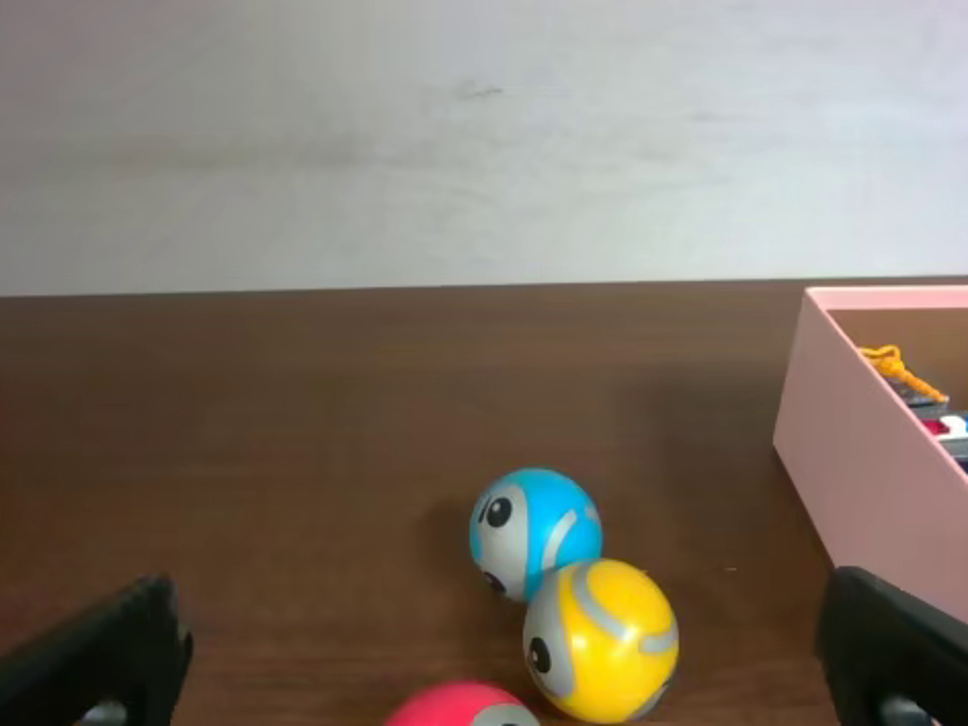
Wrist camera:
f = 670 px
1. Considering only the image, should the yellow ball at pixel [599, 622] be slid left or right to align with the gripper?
Left
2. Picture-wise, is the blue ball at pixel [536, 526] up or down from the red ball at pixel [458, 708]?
Up
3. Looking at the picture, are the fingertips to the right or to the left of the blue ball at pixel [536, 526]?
Left
